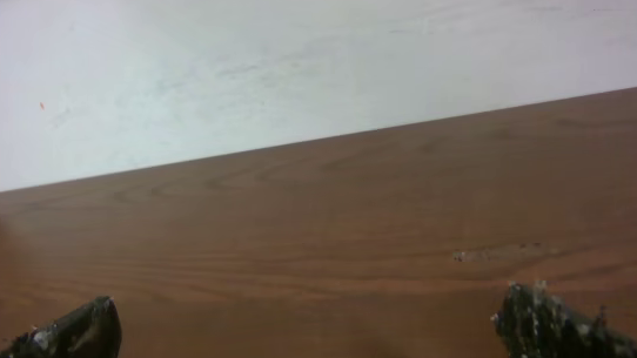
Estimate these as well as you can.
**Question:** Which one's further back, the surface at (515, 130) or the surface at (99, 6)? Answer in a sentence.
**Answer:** Comparing the surface at (515, 130) with the surface at (99, 6), the object at greater depth is the surface at (99, 6).

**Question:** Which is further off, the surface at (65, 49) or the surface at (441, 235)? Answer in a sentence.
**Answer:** From the camera's viewpoint, the farther of the surface at (65, 49) and the surface at (441, 235) is the surface at (65, 49).

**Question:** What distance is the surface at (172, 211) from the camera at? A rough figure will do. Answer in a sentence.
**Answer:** Measured from the camera, the surface at (172, 211) is 52 cm away.

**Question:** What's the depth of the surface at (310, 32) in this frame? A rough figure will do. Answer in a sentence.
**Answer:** Seen from the camera, the surface at (310, 32) lies at a depth of 57 cm.

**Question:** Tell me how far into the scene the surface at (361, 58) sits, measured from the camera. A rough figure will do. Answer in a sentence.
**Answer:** The surface at (361, 58) is at a depth of 57 cm.

